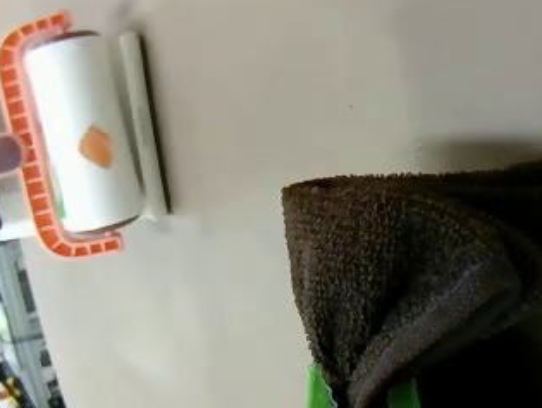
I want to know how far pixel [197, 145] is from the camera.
314 mm
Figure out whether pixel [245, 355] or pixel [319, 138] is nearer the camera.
pixel [319, 138]
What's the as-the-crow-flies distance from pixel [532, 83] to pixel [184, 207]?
223 mm
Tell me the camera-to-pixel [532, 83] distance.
154 mm
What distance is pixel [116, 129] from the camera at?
328 mm
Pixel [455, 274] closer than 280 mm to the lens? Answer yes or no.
yes
